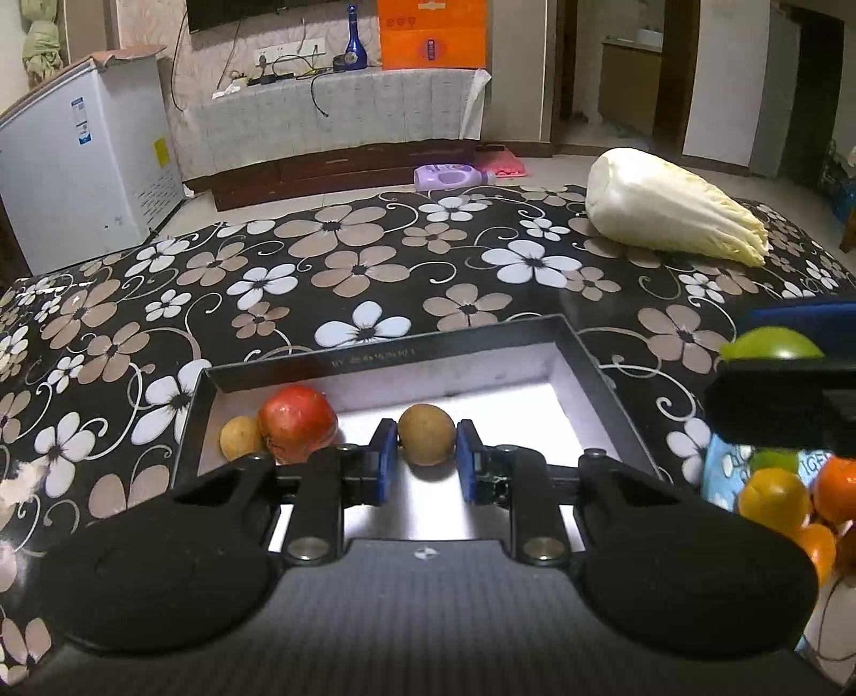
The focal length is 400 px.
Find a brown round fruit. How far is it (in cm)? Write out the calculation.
Location: (426, 440)
Edge pixels: (426, 403), (426, 466)
Apparent size = 466 - 403 = 63 px
Actual size ≈ 2.5 cm
Distance = focal length × actual size / apparent size = 400 × 2.5 / 63 = 15.9 cm
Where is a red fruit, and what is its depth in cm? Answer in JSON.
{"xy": [297, 429], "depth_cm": 15.4}
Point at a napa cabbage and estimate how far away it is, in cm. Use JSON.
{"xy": [674, 206], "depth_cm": 26.7}
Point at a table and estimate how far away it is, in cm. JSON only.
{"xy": [320, 268], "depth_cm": 30.0}
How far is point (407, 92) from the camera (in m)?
1.320
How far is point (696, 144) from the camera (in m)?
1.978
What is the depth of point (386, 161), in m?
1.509
